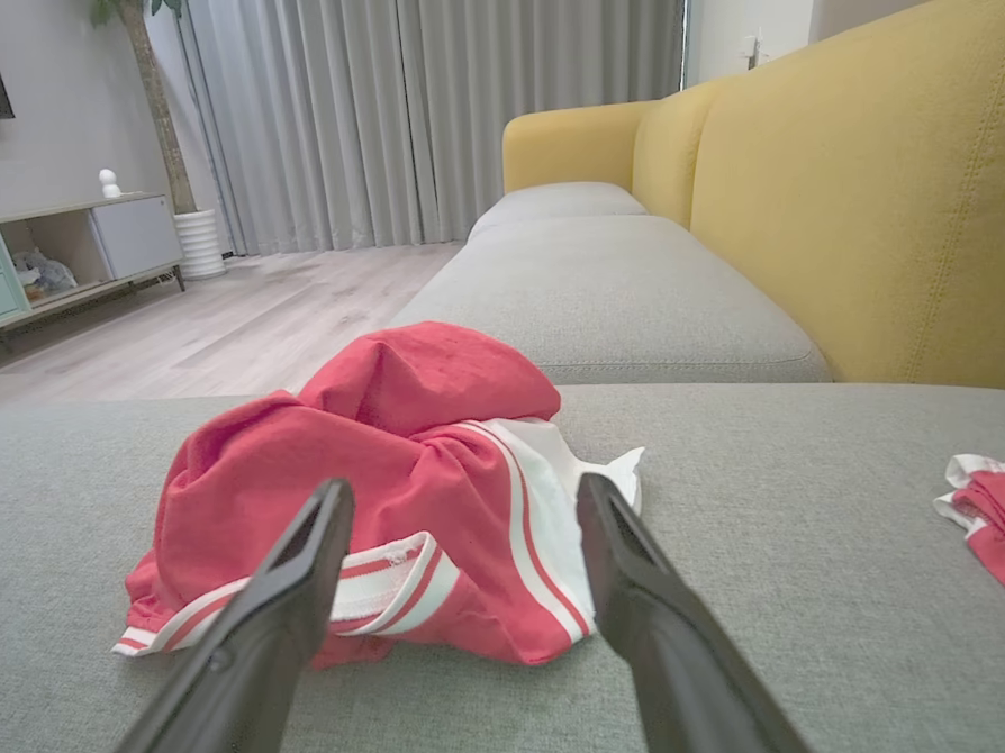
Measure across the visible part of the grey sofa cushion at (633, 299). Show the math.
True span: about 49.9 cm
Edge pixels: (411, 301), (765, 298)
Span in pixels = sqrt((765 - 411)^2 + (301 - 298)^2) = 354 px
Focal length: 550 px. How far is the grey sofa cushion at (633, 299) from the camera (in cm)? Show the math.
Depth = focal length * true span / span in pixels = 550 * 49.9 / 354 = 77.5 cm
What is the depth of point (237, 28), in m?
3.247
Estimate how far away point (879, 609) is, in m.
0.221
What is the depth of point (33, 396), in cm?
169.3
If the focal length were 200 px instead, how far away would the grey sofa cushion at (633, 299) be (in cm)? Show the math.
Depth = focal length * true span / span in pixels = 200 * 49.9 / 354 = 28.2 cm
